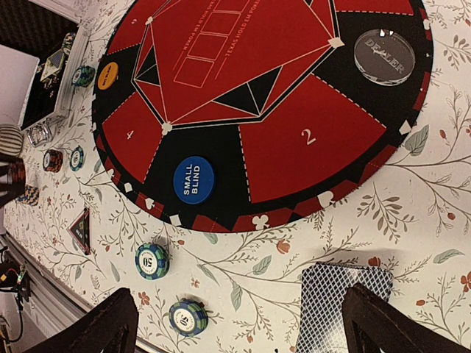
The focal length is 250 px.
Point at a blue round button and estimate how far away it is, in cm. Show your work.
Pixel: (193, 176)
Edges: (194, 157), (194, 204)
Apparent span = 204 - 157 = 47 px
Real span ~ 4.7 cm
Depth = focal length * real span / apparent span = 250 * 4.7 / 47 = 25.0 cm
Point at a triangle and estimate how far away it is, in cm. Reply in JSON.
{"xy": [262, 84], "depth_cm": 23.7}
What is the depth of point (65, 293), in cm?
33.0
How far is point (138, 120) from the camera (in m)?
0.298
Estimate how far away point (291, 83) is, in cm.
22.5
